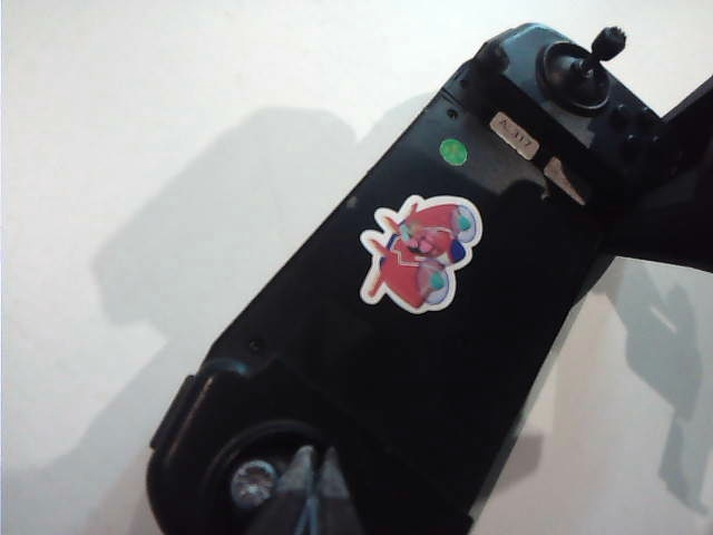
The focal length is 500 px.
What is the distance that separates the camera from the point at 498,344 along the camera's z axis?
0.152 meters

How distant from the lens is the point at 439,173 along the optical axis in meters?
0.166

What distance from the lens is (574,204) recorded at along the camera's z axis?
0.180m

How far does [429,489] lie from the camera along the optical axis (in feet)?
0.424

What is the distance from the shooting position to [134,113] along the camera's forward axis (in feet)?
0.523

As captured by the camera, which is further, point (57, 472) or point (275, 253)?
point (275, 253)

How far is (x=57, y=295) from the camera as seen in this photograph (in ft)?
0.456

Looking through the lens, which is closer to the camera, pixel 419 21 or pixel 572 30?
pixel 419 21

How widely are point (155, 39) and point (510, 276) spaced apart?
5.51 inches

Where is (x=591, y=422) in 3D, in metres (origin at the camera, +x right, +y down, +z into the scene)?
(0.087, 0.060, 0.198)

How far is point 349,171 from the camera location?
0.604 ft

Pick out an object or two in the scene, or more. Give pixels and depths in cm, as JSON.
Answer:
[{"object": "remote control", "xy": [423, 334], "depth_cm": 14.5}]

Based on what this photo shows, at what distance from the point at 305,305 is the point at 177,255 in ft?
0.153

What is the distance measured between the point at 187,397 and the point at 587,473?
153 mm

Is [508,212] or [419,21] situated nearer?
[508,212]

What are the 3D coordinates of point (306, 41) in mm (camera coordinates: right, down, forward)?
(-22, -85, 191)

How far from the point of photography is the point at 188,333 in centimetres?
15.0

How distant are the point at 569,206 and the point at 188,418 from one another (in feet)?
0.463
